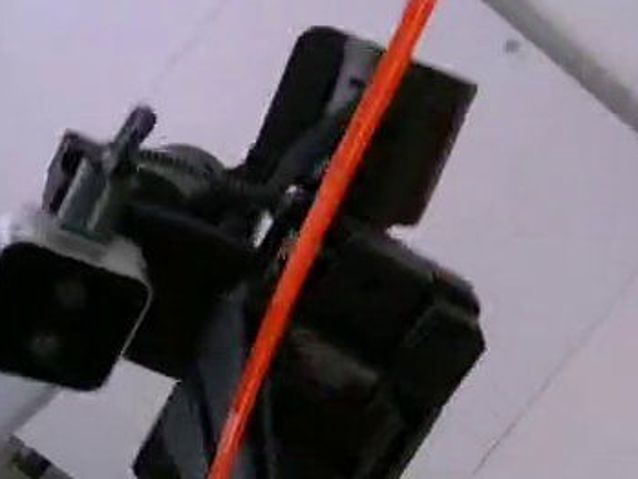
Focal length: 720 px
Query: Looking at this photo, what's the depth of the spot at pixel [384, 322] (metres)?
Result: 0.201 meters
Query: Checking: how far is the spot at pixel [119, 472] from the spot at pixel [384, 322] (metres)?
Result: 0.761 meters
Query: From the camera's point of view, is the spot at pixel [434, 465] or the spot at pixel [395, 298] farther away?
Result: the spot at pixel [434, 465]
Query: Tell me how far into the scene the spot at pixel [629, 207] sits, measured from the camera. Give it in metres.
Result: 0.883 meters
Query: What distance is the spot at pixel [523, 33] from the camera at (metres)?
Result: 0.880 meters
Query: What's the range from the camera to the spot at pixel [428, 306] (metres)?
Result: 0.198 meters
